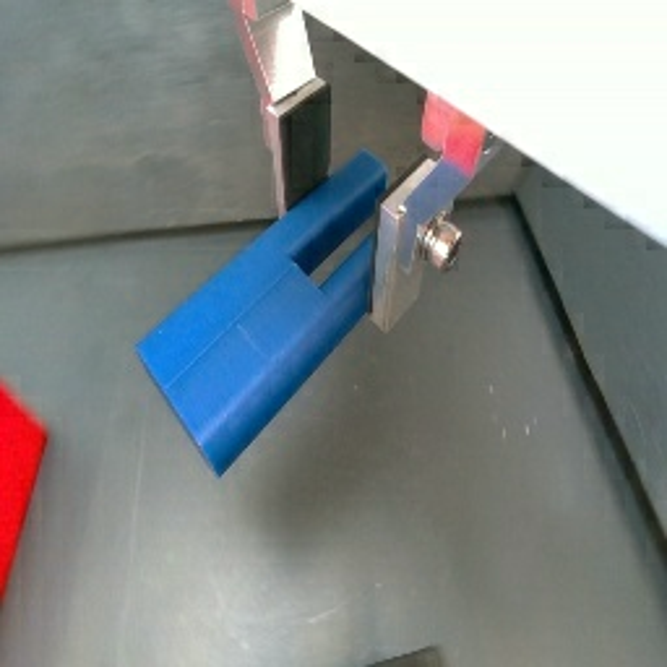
Point (428,642) is at a depth of 17.6cm.
Comparing how far point (183,436) and point (433,165) are from the camera, the nearer is point (433,165).
In this image, point (82,582) is behind point (624,61) by roughly 13.5cm.
The Euclidean distance from point (624,61) to point (540,303) measures 22.8cm.
